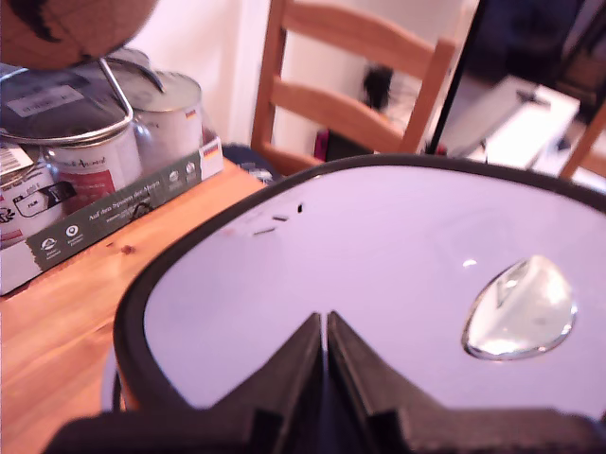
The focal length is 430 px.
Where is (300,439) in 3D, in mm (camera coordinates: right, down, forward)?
(-1, 44, 89)

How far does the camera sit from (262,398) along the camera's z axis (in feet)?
0.27

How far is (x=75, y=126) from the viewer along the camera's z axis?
21.31 inches

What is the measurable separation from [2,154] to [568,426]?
589 millimetres

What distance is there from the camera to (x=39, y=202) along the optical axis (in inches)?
19.80

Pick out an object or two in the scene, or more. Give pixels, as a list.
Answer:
- green carton [124, 213]
- clear teardrop-shaped button [521, 310]

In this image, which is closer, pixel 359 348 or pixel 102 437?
pixel 102 437

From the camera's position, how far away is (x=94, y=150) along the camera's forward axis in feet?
1.74

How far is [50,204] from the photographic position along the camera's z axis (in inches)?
20.37

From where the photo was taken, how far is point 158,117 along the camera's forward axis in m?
0.58

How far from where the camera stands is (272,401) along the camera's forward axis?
0.268ft

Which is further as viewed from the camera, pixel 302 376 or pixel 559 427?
pixel 302 376

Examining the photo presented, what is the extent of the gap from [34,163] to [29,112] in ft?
0.35

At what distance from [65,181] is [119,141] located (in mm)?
81

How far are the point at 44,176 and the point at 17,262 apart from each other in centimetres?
10.8

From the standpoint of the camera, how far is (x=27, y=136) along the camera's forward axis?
0.52 meters

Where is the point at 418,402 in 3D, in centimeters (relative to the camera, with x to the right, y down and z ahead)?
(2.0, 3.2, 7.8)
